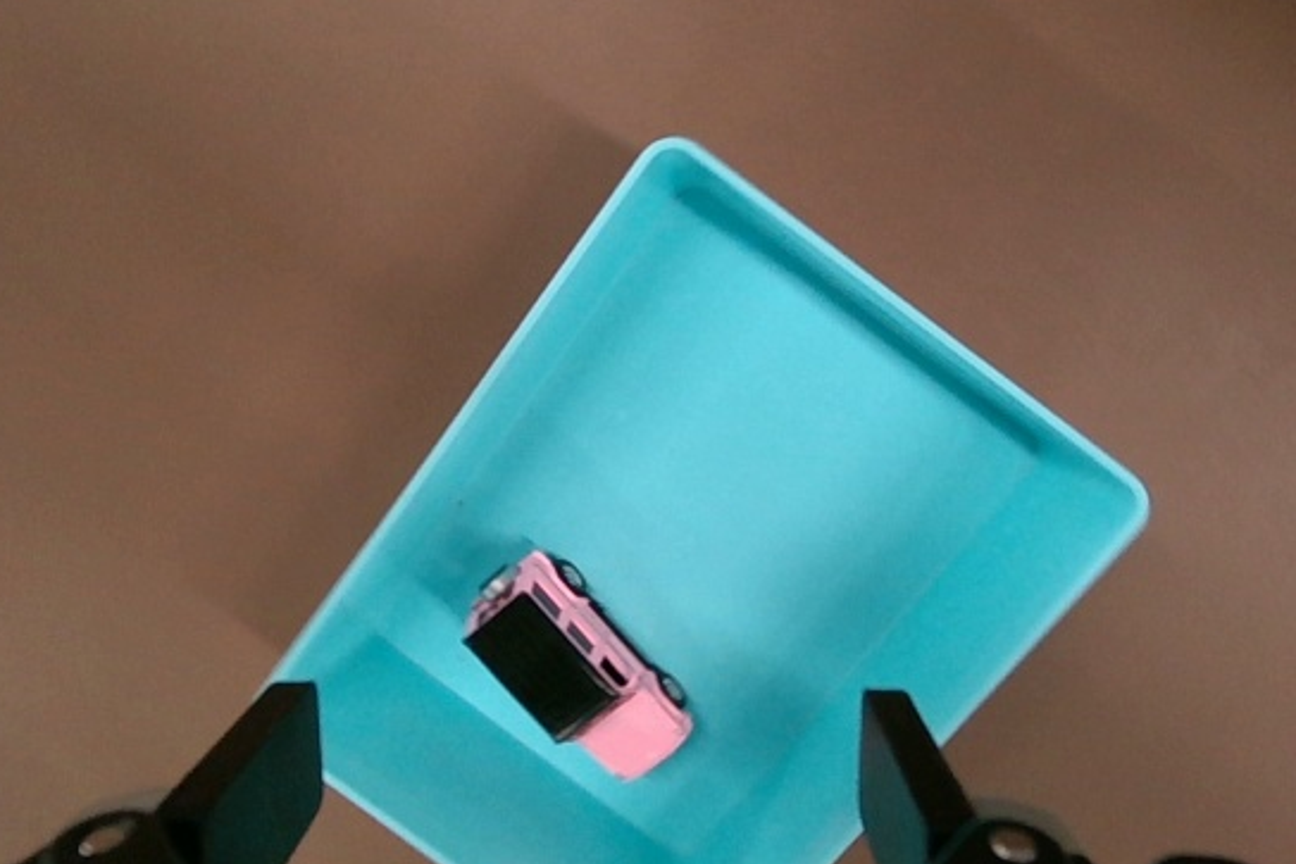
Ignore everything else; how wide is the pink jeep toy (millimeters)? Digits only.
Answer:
59
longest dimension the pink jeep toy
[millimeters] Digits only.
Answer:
127
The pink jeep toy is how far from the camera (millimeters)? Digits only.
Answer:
433
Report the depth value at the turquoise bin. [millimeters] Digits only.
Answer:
462
